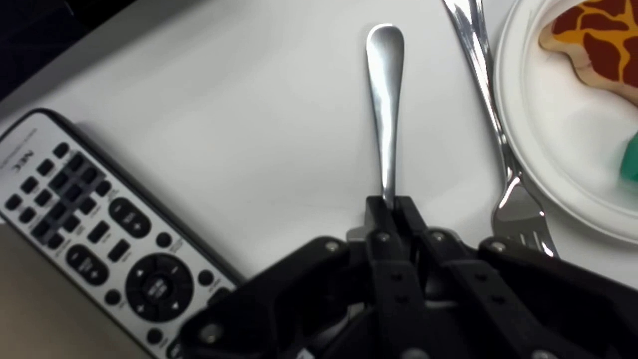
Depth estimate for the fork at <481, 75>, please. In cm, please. approximately 19 centimetres
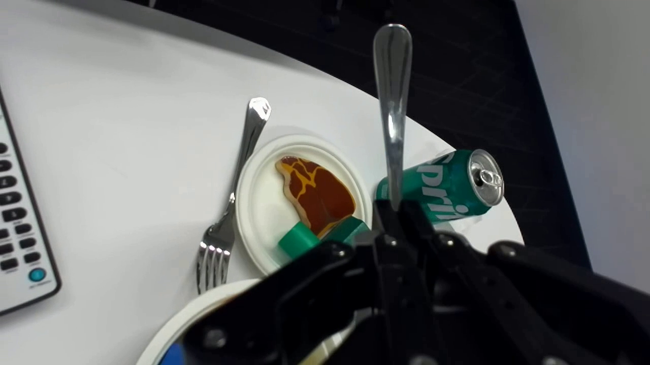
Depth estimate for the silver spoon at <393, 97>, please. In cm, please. approximately 17 centimetres
